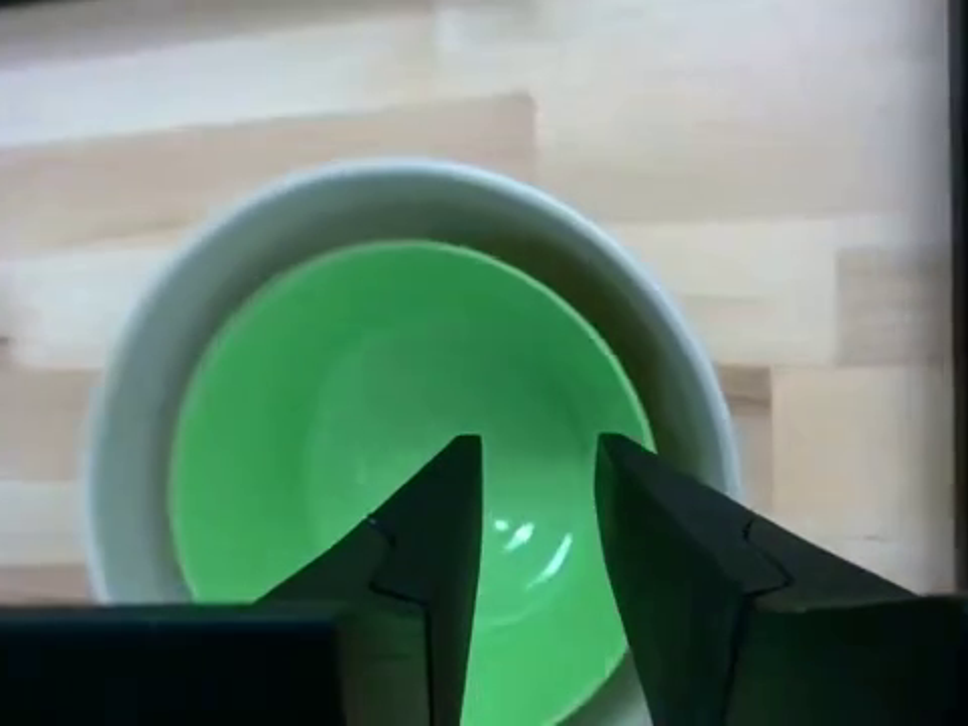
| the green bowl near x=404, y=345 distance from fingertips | 4 inches |
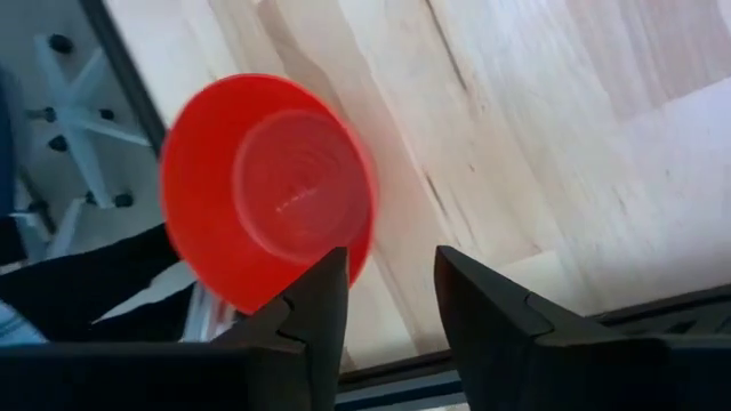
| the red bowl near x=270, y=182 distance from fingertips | 5 inches |
